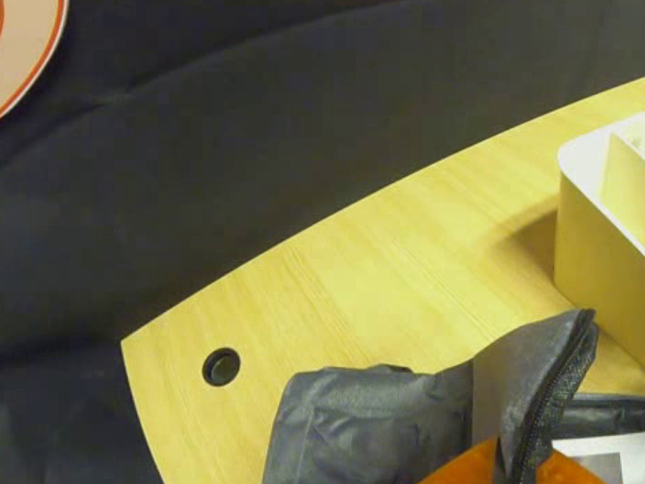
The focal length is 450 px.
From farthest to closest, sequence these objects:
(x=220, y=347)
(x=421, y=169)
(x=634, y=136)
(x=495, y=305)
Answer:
(x=421, y=169) > (x=220, y=347) > (x=495, y=305) > (x=634, y=136)

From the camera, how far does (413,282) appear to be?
520mm

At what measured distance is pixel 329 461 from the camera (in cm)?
35.4

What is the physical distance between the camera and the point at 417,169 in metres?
0.649

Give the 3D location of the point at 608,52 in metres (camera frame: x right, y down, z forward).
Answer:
(0.453, -0.398, 0.586)

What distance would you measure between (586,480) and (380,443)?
0.967 ft

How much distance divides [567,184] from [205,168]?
1.256 feet

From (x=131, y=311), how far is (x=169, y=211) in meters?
0.196

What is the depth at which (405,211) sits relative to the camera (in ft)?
2.005

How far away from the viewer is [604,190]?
1.277 ft

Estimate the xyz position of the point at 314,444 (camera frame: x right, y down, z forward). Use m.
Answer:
(-0.023, 0.206, 0.371)

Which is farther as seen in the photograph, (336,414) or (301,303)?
(301,303)

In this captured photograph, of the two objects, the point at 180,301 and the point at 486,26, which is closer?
the point at 486,26

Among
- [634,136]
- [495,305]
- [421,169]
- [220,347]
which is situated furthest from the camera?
[421,169]

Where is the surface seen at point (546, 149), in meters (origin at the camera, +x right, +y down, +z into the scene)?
(0.341, -0.175, 0.616)

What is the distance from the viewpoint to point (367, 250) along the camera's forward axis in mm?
580

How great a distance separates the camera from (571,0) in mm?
470

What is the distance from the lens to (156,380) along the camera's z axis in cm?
55.5

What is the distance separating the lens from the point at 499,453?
11.0 cm

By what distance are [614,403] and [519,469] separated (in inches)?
9.34

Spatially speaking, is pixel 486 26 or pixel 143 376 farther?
pixel 143 376

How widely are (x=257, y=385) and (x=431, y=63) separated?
480 millimetres

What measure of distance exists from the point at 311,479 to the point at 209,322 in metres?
0.298
